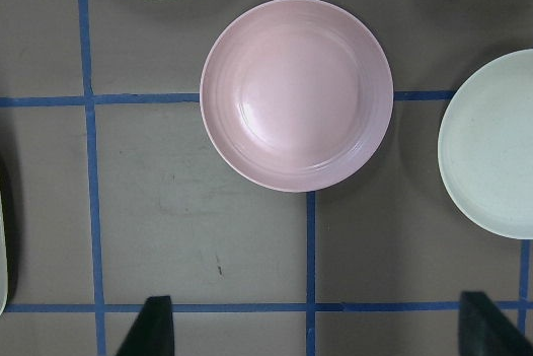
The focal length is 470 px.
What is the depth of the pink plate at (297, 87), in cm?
50.2
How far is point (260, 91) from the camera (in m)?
0.512
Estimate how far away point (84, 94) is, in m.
0.514
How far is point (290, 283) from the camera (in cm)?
53.6
